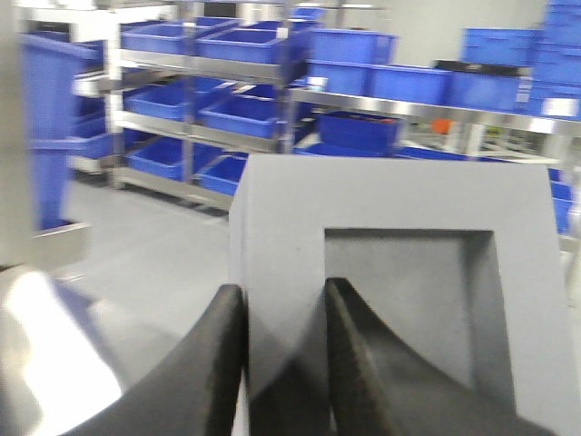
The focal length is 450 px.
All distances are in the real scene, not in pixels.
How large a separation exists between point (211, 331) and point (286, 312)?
25 millimetres

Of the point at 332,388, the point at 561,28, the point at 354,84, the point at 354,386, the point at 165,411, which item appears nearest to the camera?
the point at 165,411

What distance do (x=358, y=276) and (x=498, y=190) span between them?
46mm

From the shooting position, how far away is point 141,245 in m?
2.367

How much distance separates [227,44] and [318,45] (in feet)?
1.768

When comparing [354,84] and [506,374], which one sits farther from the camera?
[354,84]

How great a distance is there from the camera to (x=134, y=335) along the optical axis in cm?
50.2

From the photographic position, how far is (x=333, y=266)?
0.122 m

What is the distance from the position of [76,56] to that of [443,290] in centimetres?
78.7

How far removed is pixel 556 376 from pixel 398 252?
0.164 feet

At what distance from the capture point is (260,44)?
7.994 feet

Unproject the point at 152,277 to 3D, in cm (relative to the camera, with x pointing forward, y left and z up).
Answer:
(208.4, 59.8, -36.3)

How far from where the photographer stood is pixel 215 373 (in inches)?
3.04

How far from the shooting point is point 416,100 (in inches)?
85.54

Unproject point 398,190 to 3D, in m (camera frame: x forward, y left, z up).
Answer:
(0.121, -0.032, 0.002)

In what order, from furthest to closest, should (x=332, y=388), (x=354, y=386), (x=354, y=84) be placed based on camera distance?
(x=354, y=84), (x=332, y=388), (x=354, y=386)

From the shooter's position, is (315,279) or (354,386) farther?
(315,279)

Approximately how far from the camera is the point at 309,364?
109 mm

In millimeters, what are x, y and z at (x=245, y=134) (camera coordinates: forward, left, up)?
(2639, 208, 381)

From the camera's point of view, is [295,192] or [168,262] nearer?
[295,192]

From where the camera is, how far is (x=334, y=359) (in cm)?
10.5

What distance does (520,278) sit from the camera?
12.0 centimetres

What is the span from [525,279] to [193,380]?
9.3cm
